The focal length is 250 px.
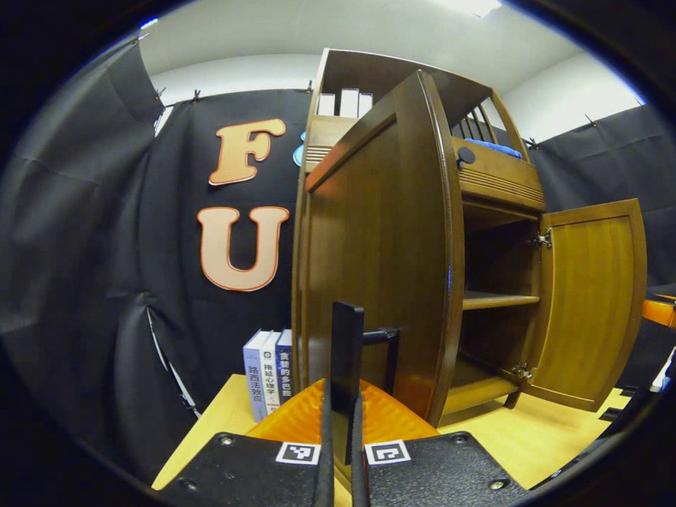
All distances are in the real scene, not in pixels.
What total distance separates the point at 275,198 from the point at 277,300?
38.0cm

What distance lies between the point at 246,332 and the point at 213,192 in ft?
1.850

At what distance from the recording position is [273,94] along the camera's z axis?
0.799 meters

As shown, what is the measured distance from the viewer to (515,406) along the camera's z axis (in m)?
0.391

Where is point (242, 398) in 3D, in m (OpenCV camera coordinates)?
(-0.276, 0.465, 0.529)

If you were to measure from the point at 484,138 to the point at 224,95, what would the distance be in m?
1.086

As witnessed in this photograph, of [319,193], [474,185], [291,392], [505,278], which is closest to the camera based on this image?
[319,193]

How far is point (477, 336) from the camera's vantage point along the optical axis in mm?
653

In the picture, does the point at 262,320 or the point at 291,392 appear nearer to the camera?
the point at 291,392

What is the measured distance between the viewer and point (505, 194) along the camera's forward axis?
1.296 feet

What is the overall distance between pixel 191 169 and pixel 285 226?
459mm

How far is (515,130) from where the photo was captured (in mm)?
457

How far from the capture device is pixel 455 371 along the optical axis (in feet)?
1.948

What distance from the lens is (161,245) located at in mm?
674

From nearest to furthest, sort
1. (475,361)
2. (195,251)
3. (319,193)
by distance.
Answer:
(319,193) → (475,361) → (195,251)

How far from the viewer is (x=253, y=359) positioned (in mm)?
429

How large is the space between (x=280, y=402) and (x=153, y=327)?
1.819 ft

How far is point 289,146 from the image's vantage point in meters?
0.773

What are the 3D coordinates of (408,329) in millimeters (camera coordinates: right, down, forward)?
(41, 51, 131)

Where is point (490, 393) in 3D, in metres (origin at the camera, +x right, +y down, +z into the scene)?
(0.377, 0.391, 0.407)

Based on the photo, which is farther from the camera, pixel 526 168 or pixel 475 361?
pixel 475 361

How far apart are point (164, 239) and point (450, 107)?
1.187 meters
